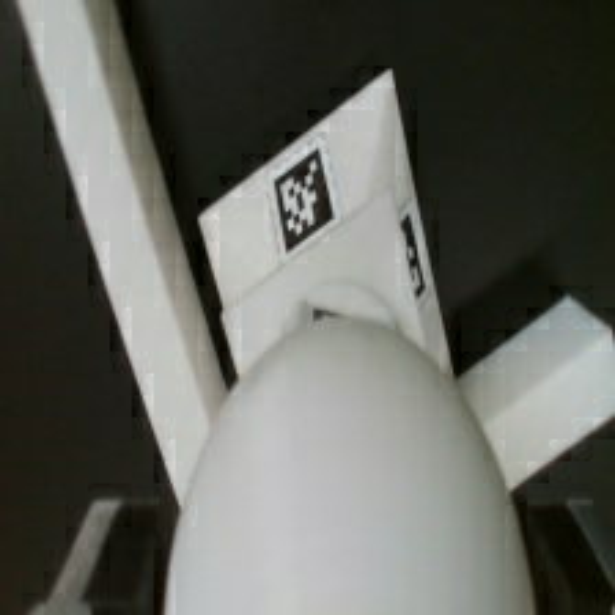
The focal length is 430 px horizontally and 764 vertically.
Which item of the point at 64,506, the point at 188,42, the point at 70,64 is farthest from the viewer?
the point at 64,506

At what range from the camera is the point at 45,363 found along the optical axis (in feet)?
0.66

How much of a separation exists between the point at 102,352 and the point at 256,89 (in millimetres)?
98

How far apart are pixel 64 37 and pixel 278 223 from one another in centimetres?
8.6

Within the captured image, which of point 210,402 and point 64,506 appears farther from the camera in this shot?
point 64,506

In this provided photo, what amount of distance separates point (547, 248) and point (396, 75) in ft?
0.27

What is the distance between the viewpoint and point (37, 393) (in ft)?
0.66

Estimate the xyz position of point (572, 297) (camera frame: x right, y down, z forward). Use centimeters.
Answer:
(11.9, -0.1, 19.9)

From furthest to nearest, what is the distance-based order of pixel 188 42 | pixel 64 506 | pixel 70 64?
1. pixel 64 506
2. pixel 188 42
3. pixel 70 64

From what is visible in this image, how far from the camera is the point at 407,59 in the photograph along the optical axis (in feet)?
0.60

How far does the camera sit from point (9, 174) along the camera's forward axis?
18.7 cm

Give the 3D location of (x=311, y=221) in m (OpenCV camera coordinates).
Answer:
(0.000, -0.019, 0.174)

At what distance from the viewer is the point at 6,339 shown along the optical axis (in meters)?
0.20

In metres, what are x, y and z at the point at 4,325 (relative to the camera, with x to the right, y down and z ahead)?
(-0.140, 0.006, 0.197)

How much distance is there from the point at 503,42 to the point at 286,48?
0.09 metres

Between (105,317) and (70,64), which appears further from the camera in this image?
(105,317)

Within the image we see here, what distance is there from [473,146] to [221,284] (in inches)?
4.52

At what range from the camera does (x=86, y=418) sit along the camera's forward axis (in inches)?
8.04

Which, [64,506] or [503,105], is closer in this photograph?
[503,105]

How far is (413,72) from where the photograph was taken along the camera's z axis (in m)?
0.18

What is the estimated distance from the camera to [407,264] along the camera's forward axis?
13.3cm

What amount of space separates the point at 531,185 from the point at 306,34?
0.345ft

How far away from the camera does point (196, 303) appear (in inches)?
7.38
